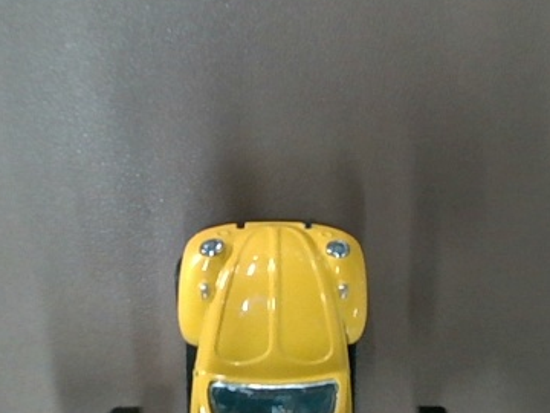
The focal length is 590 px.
Q1. Locate the yellow beetle car and estimate the distance from the camera (inches).
A1. x=269, y=398, 5.1 inches

